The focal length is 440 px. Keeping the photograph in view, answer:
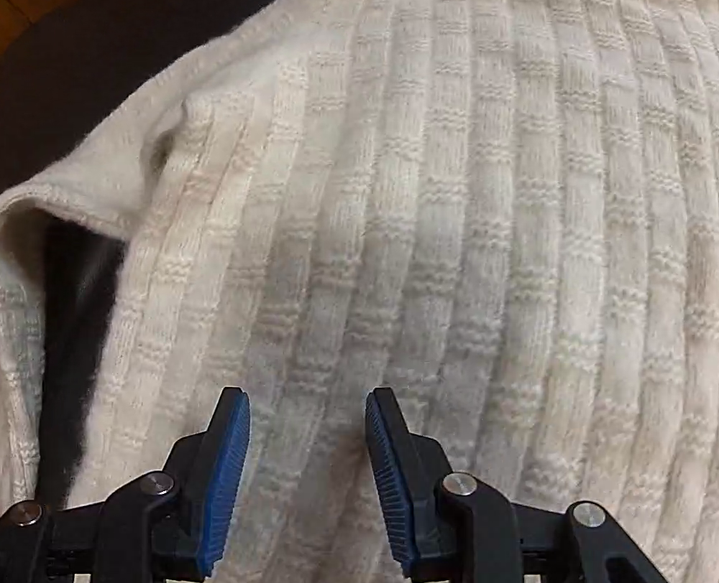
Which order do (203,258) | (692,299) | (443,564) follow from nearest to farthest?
(443,564)
(692,299)
(203,258)

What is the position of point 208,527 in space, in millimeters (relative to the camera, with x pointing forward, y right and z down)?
(69, -26, 43)

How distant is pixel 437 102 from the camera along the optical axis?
0.526ft

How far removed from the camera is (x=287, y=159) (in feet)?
0.543

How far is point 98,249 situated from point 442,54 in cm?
17.1

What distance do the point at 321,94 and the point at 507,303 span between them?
115 mm

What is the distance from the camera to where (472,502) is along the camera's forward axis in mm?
74

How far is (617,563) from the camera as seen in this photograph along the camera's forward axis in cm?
5.8

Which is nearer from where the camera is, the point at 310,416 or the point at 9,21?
the point at 310,416

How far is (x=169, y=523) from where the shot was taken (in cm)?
6.8

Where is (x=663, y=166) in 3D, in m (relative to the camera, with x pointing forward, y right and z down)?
(0.132, 0.115, -0.045)

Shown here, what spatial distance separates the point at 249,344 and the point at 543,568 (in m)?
0.112

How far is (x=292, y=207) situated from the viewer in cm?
15.8

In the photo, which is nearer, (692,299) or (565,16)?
(692,299)

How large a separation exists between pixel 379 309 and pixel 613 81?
0.445 ft

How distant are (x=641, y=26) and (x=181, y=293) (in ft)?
0.779

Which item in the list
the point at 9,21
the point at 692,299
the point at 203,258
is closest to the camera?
the point at 692,299

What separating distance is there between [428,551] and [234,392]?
0.066 metres

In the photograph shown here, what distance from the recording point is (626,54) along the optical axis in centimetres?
14.8

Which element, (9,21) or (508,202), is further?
(9,21)

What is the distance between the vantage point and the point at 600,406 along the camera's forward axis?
11.5 cm

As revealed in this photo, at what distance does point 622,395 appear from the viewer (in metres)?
0.114

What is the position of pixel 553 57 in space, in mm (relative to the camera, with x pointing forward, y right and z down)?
(155, 84, -97)
